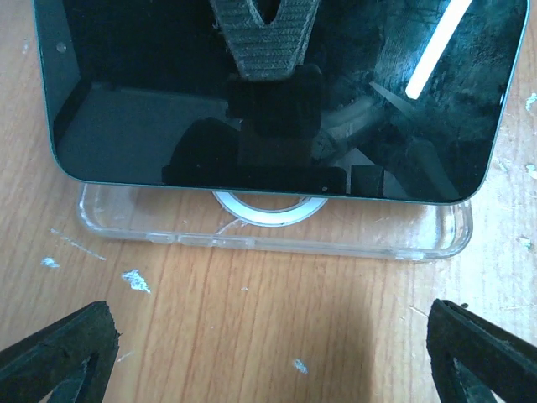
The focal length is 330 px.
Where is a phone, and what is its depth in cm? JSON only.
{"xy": [384, 112], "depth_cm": 10.0}
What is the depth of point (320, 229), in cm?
13.1
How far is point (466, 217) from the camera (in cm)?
12.9
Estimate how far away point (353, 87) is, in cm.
9.7
